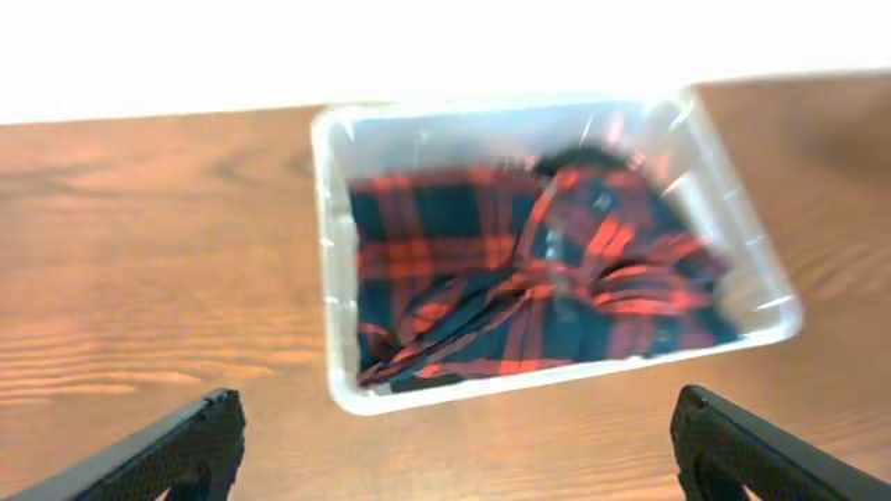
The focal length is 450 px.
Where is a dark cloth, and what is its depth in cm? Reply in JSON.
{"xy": [533, 272], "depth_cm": 35.9}
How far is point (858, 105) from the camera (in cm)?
66.9
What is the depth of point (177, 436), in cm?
7.8
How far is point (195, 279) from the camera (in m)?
0.49
